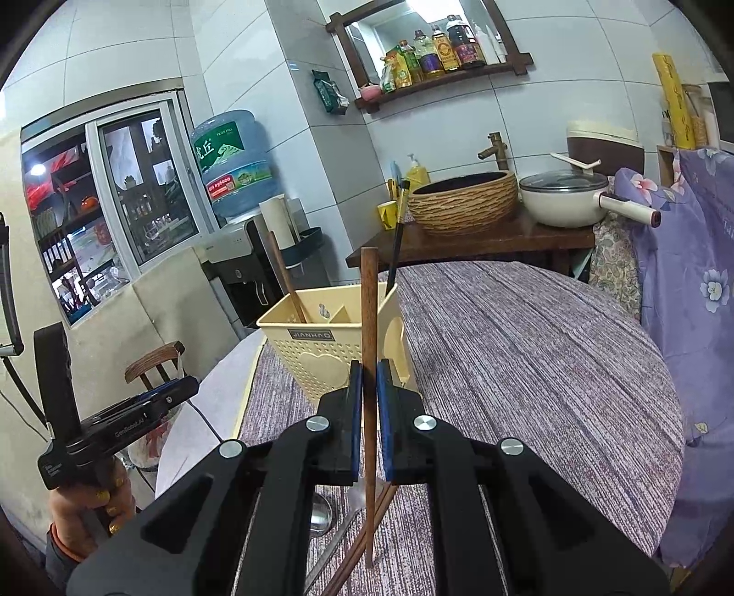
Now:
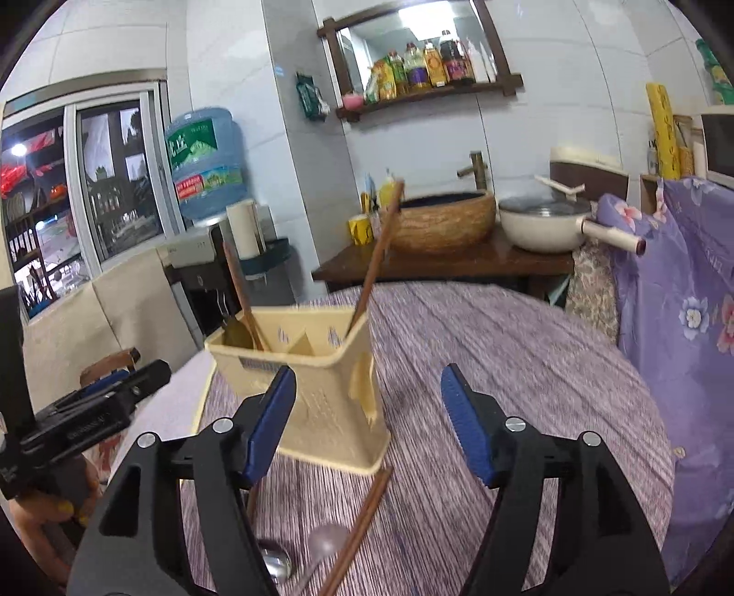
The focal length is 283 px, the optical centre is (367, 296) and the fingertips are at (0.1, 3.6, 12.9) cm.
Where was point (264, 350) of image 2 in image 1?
[308, 323]
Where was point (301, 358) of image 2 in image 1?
[342, 323]
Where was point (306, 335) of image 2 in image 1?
[344, 308]
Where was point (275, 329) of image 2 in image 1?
[316, 305]
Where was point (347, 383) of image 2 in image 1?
[382, 346]
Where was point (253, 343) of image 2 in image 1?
[298, 318]
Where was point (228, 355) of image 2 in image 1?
[278, 327]
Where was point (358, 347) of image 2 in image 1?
[389, 313]
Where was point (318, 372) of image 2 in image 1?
[356, 333]
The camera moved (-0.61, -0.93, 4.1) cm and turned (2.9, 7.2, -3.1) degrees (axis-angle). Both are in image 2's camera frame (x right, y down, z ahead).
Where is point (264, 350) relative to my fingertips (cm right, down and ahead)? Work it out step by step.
Match in image 1: (308, 323)
Lens distortion: too large to triangulate
Estimated depth ~ 28.0 cm
Right of the camera ~ -10.9 cm
Down from the camera ~ 5.7 cm
From the fingertips = (right, down, depth) - fingertips = (-10.9, 5.7, 28.0) - (0.1, 3.6, 12.9) = (-11.0, 2.1, 15.1) cm
Would closing now pinch that exact spot? no
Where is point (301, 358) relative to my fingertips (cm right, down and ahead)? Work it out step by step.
Match in image 1: (342, 323)
Lens distortion: too large to triangulate
Estimated depth ~ 17.8 cm
Right of the camera ~ -4.3 cm
Down from the camera ~ 4.1 cm
From the fingertips = (right, down, depth) - fingertips = (-4.3, 4.1, 17.8) - (0.1, 3.6, 12.9) = (-4.4, 0.5, 4.9) cm
Would closing now pinch that exact spot? no
